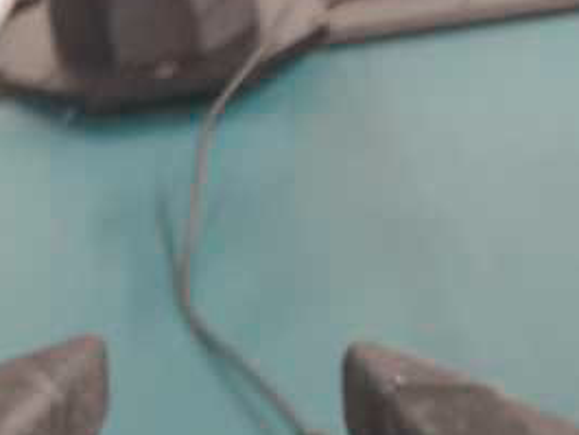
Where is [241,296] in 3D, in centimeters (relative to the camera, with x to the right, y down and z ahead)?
(-2.1, 3.5, 62.2)

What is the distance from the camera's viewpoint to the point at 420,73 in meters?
0.800

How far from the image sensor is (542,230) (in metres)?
0.642

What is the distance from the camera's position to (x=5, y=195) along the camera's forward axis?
2.394ft

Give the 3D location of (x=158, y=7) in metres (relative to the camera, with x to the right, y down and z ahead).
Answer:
(-0.075, -0.120, 0.797)

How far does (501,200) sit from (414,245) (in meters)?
0.055

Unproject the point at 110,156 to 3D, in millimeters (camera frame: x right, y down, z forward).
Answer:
(-97, -33, 755)

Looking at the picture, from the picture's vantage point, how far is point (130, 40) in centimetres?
80.6

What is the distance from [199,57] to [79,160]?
106 mm

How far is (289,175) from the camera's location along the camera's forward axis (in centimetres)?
71.2

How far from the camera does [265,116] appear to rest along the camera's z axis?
0.774 metres

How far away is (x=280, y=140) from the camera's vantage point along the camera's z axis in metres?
0.748

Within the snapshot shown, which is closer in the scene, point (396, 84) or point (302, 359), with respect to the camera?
point (302, 359)

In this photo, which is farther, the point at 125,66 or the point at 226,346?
the point at 125,66

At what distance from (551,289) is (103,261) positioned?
21.0cm

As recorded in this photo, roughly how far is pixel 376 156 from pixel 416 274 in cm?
11.4

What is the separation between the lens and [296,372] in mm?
569

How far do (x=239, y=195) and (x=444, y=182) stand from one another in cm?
10.2

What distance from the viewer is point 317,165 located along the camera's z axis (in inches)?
28.37

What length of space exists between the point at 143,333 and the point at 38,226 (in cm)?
12.0
